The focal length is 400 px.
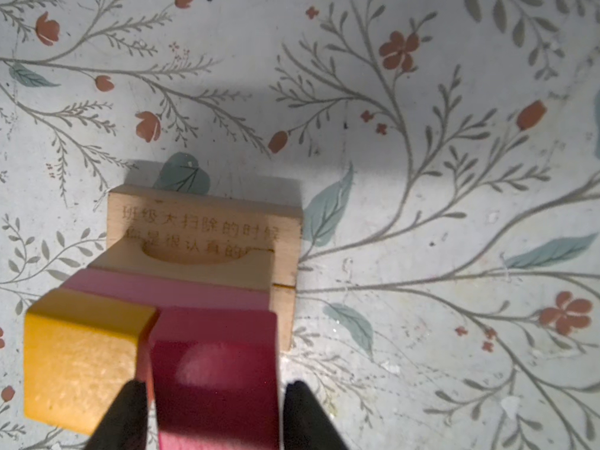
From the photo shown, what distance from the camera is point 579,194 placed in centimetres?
15.9

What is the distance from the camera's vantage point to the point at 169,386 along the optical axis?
0.089m

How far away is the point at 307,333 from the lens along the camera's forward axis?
173mm

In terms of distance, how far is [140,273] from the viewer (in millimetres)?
116

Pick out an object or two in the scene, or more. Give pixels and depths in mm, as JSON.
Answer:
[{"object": "magenta-red cube", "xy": [216, 401], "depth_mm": 91}, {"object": "orange cube", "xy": [80, 357], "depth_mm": 92}, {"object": "pink slab", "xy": [166, 289], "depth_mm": 110}]

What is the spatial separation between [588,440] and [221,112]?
179 mm

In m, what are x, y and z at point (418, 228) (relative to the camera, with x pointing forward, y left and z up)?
(0.162, -0.041, 0.000)

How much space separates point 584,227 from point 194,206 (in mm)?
136

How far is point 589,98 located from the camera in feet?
0.492

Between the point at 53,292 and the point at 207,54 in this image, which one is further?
the point at 207,54

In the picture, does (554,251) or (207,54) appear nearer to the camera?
(207,54)

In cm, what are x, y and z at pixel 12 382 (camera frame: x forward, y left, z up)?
(18.2, 14.3, -7.4)

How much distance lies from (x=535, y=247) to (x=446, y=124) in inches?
2.04

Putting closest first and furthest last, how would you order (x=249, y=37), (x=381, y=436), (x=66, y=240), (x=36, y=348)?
(x=36, y=348), (x=249, y=37), (x=66, y=240), (x=381, y=436)

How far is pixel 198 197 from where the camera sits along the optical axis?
153 millimetres

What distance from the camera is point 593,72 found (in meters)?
0.148

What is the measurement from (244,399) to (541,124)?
13.0 centimetres

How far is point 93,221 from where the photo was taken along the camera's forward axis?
0.160 metres
